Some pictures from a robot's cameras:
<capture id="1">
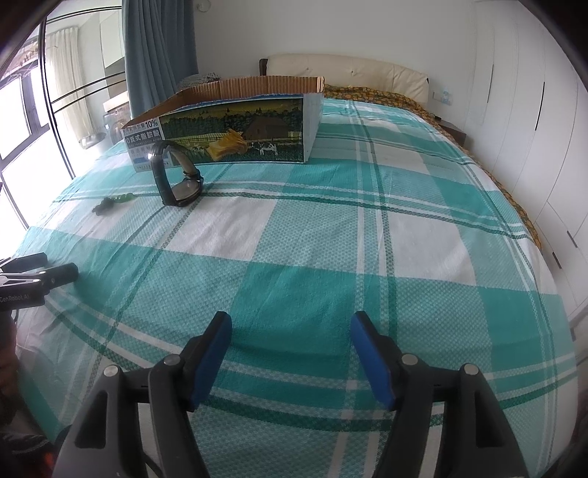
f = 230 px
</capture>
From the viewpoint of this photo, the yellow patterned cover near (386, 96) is 159.7 centimetres away.
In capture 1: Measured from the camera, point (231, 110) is 20.8 centimetres away.
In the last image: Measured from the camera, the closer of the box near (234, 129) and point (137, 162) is the box near (234, 129).
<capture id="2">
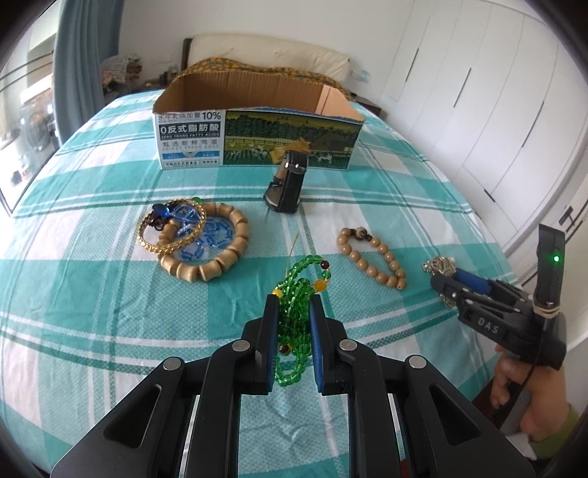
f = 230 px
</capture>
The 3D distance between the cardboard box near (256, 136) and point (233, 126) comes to 3.3 centimetres.
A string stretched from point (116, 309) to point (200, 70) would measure 215.2 centimetres.
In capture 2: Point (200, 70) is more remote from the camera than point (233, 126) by 120.4 centimetres.
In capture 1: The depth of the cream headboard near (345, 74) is 160.3 centimetres.
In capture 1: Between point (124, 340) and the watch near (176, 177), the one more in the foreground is point (124, 340).
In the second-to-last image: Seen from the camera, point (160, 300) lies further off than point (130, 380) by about 7.5 centimetres.
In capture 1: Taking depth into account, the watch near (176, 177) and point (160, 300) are 18.4 centimetres apart.
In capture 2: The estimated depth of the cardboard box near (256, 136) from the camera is 25.6 centimetres.
